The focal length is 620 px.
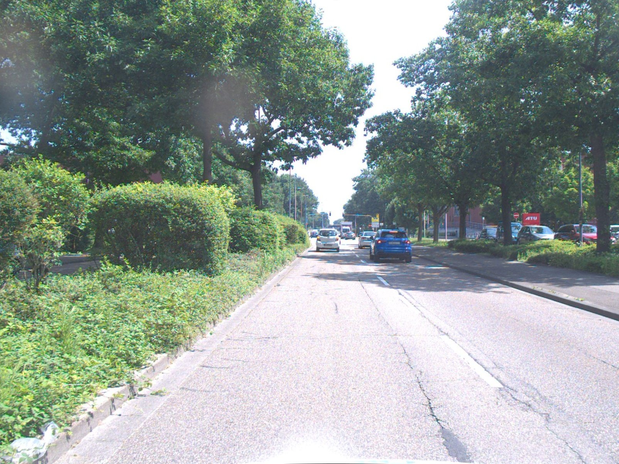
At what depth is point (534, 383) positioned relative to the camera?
6282 millimetres

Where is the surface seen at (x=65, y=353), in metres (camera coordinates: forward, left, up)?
(6.27, 2.41, -1.14)

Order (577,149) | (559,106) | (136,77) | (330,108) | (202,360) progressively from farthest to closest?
(330,108)
(577,149)
(559,106)
(136,77)
(202,360)

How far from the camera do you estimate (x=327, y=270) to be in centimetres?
2354

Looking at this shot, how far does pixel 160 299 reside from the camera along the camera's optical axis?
8650 mm

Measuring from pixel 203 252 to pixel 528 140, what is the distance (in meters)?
20.3

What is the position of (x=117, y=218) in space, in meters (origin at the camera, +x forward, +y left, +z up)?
(12.40, 3.75, 0.25)

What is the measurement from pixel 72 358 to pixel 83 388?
89 centimetres

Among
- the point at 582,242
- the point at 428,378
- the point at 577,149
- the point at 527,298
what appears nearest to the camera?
the point at 428,378

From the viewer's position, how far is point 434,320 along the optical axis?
35.7 ft

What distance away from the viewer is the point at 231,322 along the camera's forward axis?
34.0ft

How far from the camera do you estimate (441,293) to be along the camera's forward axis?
1575 cm

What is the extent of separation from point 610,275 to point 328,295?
9128mm

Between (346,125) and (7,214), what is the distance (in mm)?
27578

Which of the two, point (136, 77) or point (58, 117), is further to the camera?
point (58, 117)

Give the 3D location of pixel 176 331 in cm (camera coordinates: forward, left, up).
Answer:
(742, 156, -111)

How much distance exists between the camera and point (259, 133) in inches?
1154

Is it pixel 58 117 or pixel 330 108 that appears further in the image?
pixel 58 117

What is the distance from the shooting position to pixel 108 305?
7.80 meters

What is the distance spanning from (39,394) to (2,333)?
1765 mm

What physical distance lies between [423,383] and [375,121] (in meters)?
29.4

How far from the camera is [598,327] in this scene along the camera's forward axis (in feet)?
33.2

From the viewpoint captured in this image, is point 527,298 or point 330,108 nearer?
point 527,298
